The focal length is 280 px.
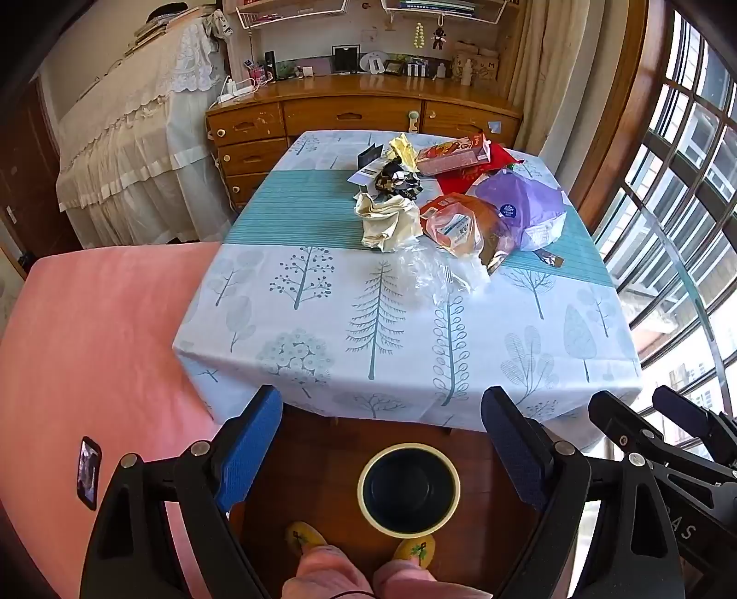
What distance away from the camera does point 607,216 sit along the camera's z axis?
657mm

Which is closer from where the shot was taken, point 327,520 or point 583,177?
point 583,177

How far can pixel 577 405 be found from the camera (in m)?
0.33

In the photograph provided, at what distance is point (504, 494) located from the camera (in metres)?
0.78

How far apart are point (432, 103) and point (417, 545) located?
141.5cm

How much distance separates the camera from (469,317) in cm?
33.8

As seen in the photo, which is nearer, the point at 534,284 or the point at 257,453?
the point at 257,453

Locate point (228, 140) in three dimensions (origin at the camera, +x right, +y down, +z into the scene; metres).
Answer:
(-0.637, -0.736, 0.885)

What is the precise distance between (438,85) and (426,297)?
3.455 feet

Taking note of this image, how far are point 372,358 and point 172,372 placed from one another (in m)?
0.41

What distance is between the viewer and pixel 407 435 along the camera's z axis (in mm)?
902

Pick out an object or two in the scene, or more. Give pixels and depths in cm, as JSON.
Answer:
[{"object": "table", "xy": [323, 323], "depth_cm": 33.1}, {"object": "wooden floor", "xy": [313, 461], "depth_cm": 84.1}, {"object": "bin", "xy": [409, 490], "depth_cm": 79.0}]

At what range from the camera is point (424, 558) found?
620 mm

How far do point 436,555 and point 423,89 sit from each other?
1616mm

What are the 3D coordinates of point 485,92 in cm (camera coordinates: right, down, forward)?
(44.1, -94.1, 85.3)

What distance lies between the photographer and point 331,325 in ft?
1.08

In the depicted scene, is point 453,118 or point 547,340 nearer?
point 547,340

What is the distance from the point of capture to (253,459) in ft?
0.26
